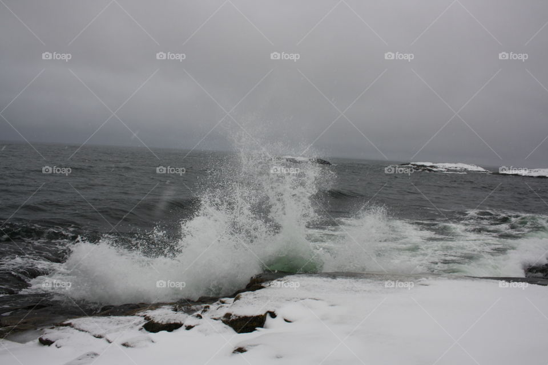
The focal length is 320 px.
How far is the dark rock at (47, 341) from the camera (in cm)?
447.7
